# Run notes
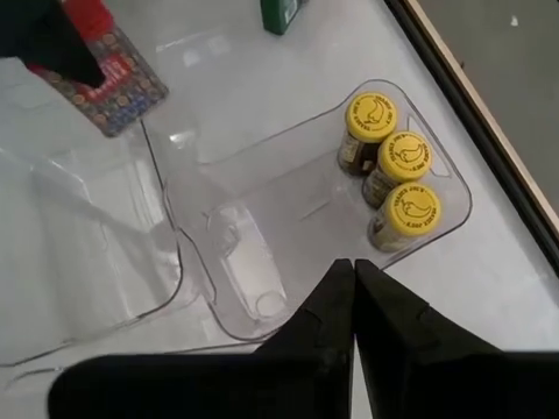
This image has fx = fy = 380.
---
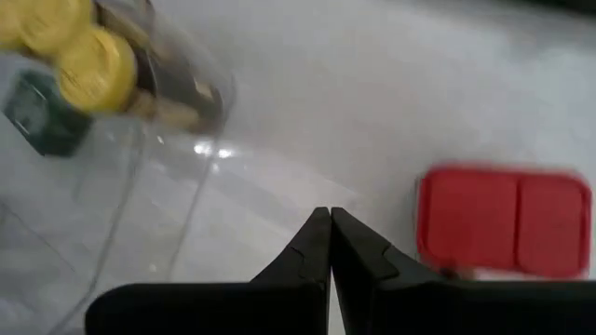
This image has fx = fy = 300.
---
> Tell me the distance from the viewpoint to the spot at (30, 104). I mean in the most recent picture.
About 318 millimeters.
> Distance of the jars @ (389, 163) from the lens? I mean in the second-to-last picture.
About 340 millimeters.
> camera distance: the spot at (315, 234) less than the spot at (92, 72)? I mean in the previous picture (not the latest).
No.
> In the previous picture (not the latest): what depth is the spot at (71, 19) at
About 237 millimeters.
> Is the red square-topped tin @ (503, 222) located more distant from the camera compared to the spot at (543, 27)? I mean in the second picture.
No.
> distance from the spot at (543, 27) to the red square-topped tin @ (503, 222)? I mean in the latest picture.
About 154 millimeters.
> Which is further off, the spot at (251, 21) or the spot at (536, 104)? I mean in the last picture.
The spot at (251, 21).
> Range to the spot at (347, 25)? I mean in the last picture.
About 242 millimeters.
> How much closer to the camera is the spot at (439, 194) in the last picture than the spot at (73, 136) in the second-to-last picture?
355 millimeters.
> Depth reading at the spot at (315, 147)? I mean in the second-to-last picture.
About 472 millimeters.
